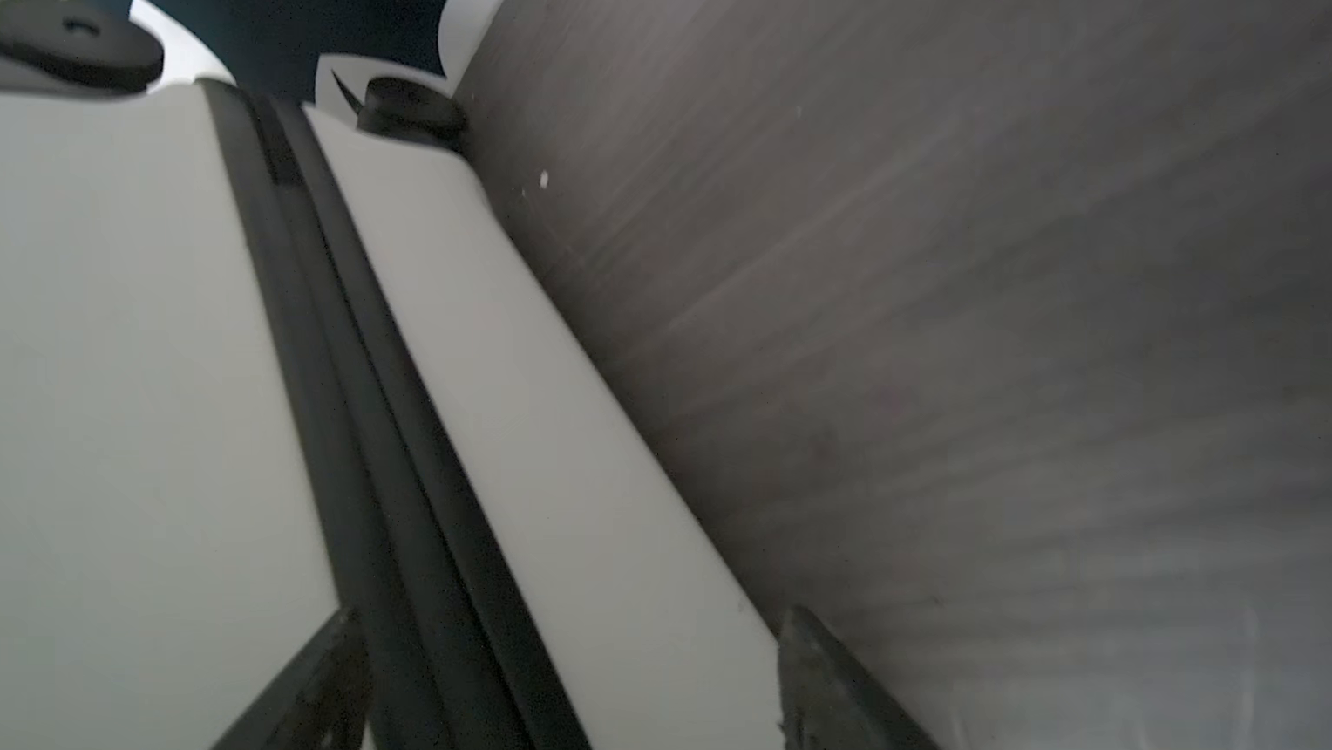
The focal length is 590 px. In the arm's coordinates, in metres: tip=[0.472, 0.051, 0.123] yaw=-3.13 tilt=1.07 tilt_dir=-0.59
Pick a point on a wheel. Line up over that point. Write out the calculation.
Wheel: at (127, 64)
Where the gripper would land: (909, 516)
Error right in the picture: about -0.192 m
Error up in the picture: about 0.139 m
Picture right, in the arm's axes = (cos(yaw), sin(yaw)) = (cos(-3.13), sin(-3.13)) = (-1.000, -0.012)
Picture up, in the arm's axes = (-sin(yaw), cos(yaw)) = (0.012, -1.000)
Move = error right * picture right + error up * picture up = -0.192 * (-1.000, -0.012) + 0.139 * (0.012, -1.000) = (0.194, -0.137) m
Goal = tip + move = (0.472, 0.051) + (0.194, -0.137) = (0.666, -0.086) m
Distance to move = sqrt(0.194^2 + (-0.137)^2) = 0.237 m
Lined up before the move (within 0.02 m)? 0.237 >= 0.02, so no
